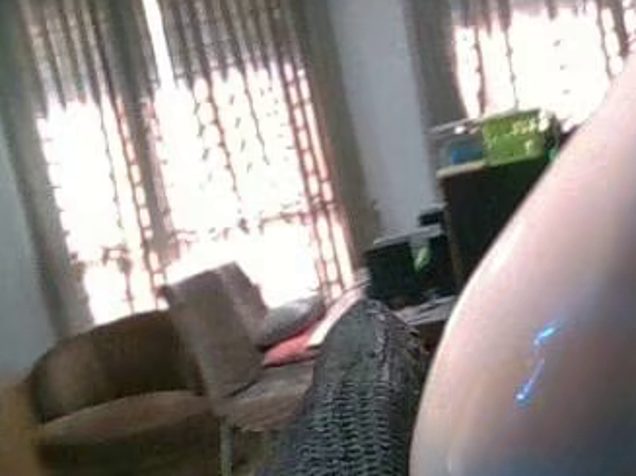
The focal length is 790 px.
> If I'm looking through this camera, how far away is the surface at x=553, y=467? No need to be exact.
Approximately 5 centimeters.
> Say the depth of the surface at x=631, y=319. No need to be exact.
About 5 centimeters from the camera.
> How far is the surface at x=596, y=173 from the surface at x=522, y=420? No need to be exact.
It comes to 2 centimeters.
> From where this photo was taken, how far away is the surface at x=596, y=173? No need to be exact.
6 centimeters, roughly.
